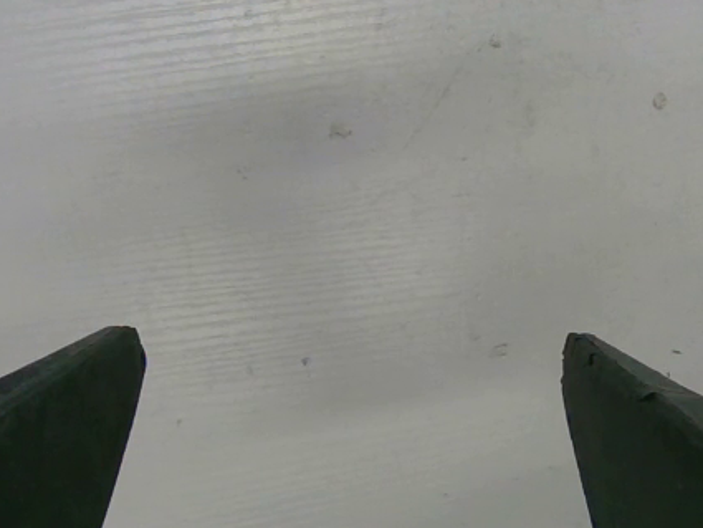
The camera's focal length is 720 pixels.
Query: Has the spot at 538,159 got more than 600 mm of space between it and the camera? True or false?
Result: False
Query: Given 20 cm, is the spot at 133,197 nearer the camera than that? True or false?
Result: False
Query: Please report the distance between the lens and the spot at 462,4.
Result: 27.9 cm
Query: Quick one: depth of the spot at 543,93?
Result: 29.3 cm
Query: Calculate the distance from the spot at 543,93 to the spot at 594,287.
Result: 9.0 cm
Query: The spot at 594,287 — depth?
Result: 31.8 cm
